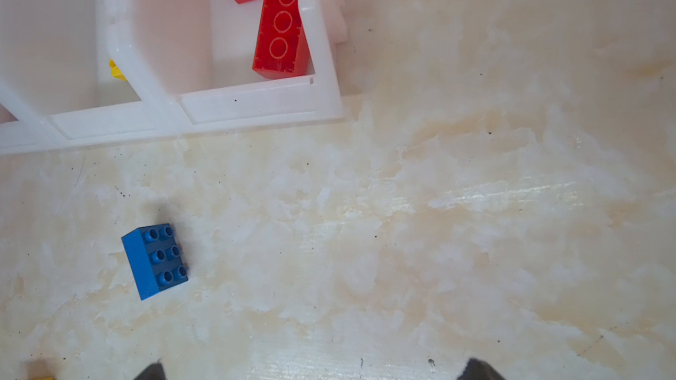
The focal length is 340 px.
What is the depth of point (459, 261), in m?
0.212
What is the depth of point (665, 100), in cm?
18.0
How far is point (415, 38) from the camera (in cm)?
22.0
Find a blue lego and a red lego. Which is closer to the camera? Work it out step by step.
Blue lego: at (150, 245), depth ≈ 25.7 cm
Red lego: at (281, 55), depth ≈ 23.1 cm
Compare the depths: 23.1 < 25.7
Answer: red lego
